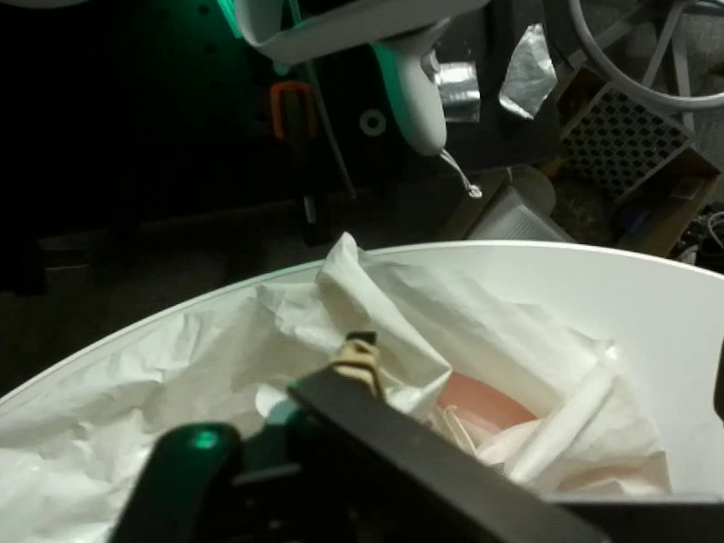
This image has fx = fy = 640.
[request] The point at 516,394 — depth? (Unit: centimeters) Leave out the unit.
[reply] 32.9
[request] In three-dimensional space, how far apart are the point at 258,133 and the point at 612,157? (Unit: centimeters) Leave out the unit.
[reply] 84.2
[request] Is the point at 618,194 or the point at 258,133 the nearer one?
[reply] point at 258,133
